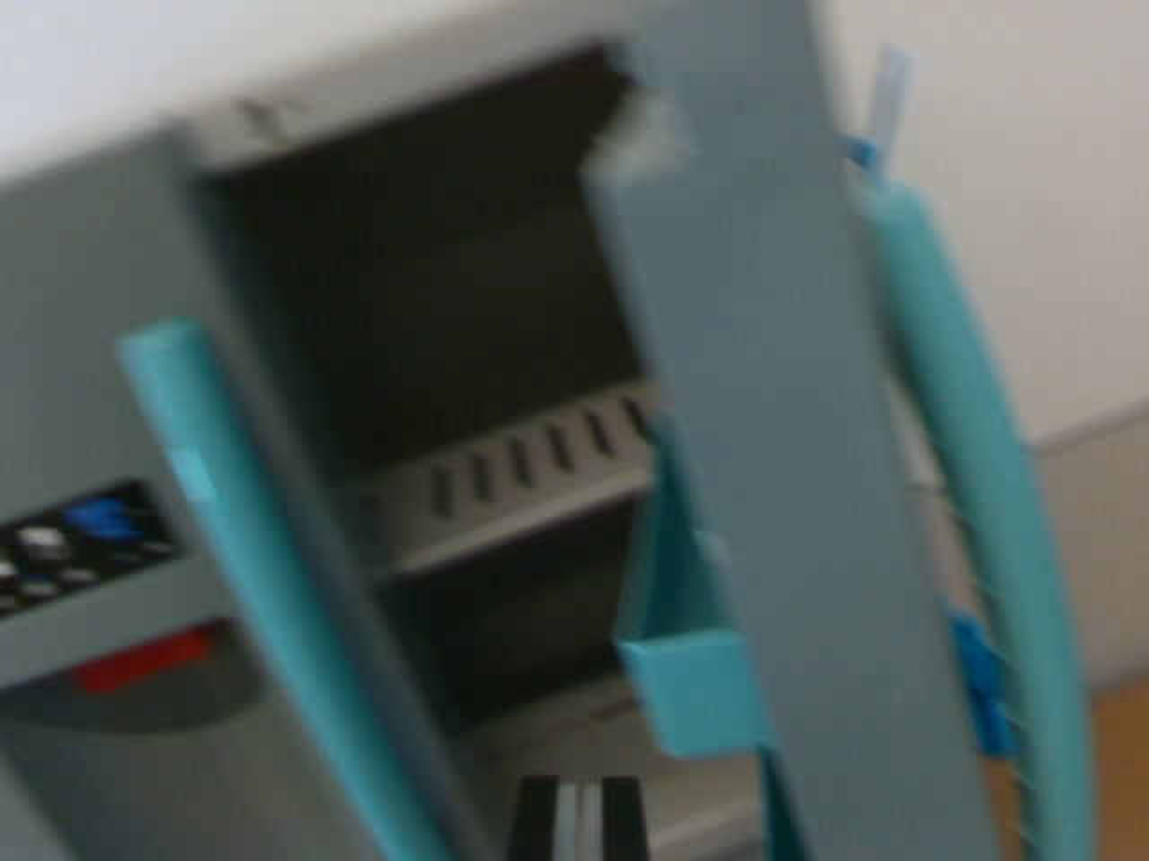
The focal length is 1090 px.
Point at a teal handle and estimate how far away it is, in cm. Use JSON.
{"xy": [166, 357], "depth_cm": 29.5}
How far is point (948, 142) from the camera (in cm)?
51.7
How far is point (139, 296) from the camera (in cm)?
29.7
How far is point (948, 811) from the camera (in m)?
0.257
